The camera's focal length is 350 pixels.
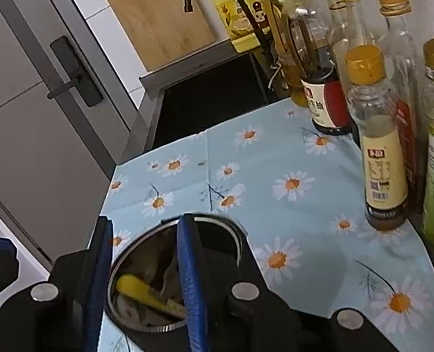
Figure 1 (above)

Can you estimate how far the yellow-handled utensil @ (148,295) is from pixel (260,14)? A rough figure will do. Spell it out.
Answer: Nine hundred forty-three millimetres.
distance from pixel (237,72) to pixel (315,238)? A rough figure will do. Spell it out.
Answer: Seven hundred sixty-six millimetres.
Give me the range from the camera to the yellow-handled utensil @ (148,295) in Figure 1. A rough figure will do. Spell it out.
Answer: Two hundred fifty-two millimetres.
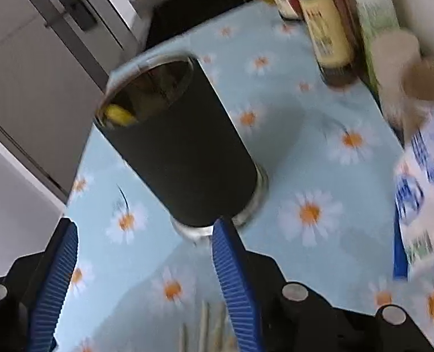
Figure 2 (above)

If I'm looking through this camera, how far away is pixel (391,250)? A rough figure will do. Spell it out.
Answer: Two hundred seventy millimetres.
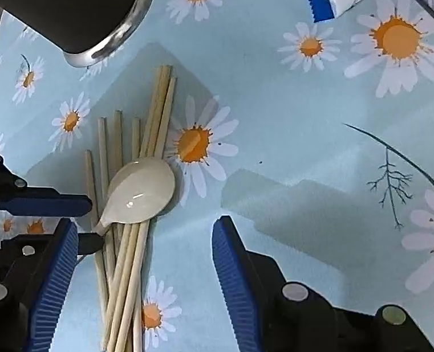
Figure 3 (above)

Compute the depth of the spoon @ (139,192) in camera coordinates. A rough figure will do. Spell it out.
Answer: One hundred ninety-six millimetres.
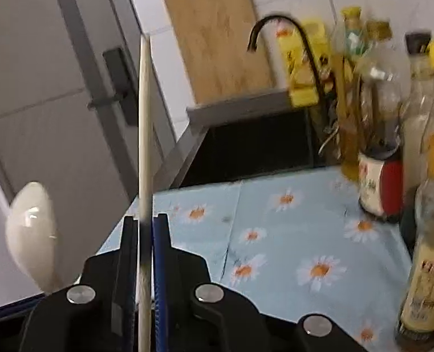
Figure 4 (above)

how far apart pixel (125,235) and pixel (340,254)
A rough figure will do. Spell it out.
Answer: Three hundred seventy-four millimetres.
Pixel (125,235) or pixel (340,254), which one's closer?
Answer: Pixel (125,235).
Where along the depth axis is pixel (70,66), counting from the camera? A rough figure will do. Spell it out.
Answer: One thousand one hundred thirty-one millimetres.
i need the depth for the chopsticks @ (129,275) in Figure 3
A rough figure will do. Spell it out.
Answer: One hundred ninety-seven millimetres.
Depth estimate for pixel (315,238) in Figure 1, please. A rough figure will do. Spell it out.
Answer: Four hundred three millimetres.
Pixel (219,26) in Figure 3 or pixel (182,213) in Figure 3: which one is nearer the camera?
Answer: Pixel (182,213) in Figure 3.
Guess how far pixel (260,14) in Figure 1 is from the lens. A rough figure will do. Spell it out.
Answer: Nine hundred seventy-five millimetres.
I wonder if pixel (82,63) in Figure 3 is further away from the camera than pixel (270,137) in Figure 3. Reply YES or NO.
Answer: YES.
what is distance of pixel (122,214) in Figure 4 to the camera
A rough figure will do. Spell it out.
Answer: One thousand four hundred one millimetres.
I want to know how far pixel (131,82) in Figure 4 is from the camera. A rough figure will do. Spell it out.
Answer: One thousand one hundred twenty millimetres.
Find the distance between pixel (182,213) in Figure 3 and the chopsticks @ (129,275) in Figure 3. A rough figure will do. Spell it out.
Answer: Forty-nine millimetres.
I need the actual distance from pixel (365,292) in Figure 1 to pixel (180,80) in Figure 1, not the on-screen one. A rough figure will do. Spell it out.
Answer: Nine hundred six millimetres.
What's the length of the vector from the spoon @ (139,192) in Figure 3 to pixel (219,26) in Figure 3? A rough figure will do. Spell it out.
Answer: One hundred twenty-seven millimetres.
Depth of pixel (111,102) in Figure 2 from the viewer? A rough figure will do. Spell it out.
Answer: Three hundred twenty-one millimetres.
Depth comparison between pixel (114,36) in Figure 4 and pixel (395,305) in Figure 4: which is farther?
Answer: Pixel (114,36) in Figure 4.
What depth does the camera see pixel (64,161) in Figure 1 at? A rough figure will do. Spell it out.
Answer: One thousand three hundred forty-seven millimetres.
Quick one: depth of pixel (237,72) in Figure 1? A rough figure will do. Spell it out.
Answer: One thousand fifty-eight millimetres.
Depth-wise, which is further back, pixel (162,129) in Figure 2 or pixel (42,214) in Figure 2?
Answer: Pixel (42,214) in Figure 2.
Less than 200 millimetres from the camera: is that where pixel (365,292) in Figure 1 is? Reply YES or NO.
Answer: NO.
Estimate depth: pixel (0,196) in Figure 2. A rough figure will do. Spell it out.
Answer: One thousand five hundred thirty-two millimetres.
